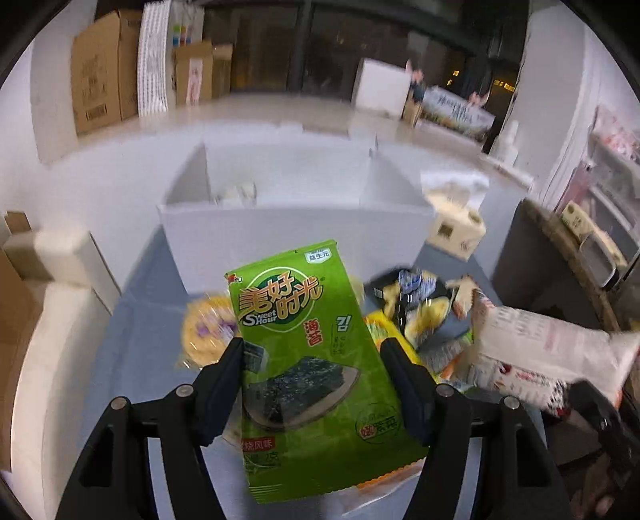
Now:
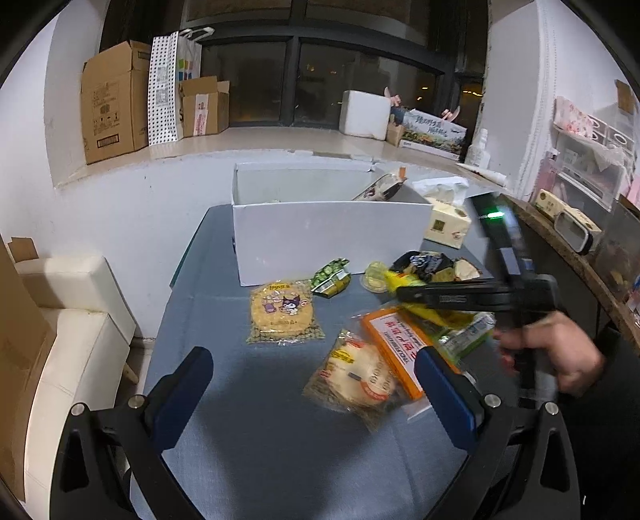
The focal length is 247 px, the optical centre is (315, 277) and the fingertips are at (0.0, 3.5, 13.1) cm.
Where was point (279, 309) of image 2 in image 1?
[213, 332]
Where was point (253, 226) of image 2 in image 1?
[187, 232]
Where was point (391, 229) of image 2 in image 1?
[374, 238]
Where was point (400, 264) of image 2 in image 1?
[381, 282]
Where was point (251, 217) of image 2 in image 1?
[183, 224]
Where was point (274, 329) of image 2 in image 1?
[201, 359]
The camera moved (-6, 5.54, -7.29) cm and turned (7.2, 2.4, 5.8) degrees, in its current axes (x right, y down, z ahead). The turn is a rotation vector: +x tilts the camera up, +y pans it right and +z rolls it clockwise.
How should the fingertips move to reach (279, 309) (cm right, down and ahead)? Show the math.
In image 1: (213, 332)
Lens distortion: too large to triangulate
Estimated depth ~ 28.2 cm
Right of the camera = (x - centre x) * depth / focal length = (279 - 315) * 28.2 / 247 = -4.1 cm
Down from the camera = (y - centre y) * depth / focal length = (309 - 277) * 28.2 / 247 = 3.7 cm
Offset = (right, down, depth) - fingertips = (-4.1, 3.7, 28.2) - (0.0, 3.5, 13.1) = (-4.1, 0.2, 15.1) cm
Between the fingers? no
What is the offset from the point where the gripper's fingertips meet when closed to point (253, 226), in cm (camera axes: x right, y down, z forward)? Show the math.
In image 1: (187, 232)
Lens distortion: too large to triangulate
Estimated depth ~ 27.4 cm
Right of the camera ~ -7.1 cm
Down from the camera ~ -5.9 cm
Offset = (right, down, depth) - fingertips = (-7.1, -5.9, 27.4) - (0.0, 3.5, 13.1) = (-7.1, -9.4, 14.3) cm
Between the fingers? no
